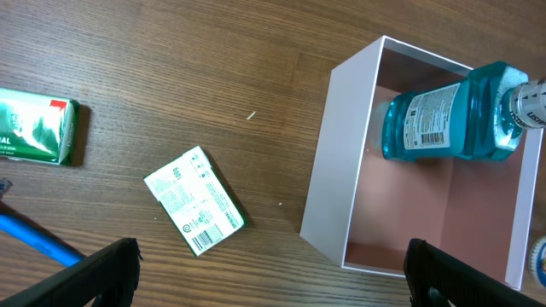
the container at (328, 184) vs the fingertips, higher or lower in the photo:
higher
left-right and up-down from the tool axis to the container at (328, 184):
right 0.052m, down 0.068m
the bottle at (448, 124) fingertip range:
0.214m
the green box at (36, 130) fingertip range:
0.232m
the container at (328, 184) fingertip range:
0.172m
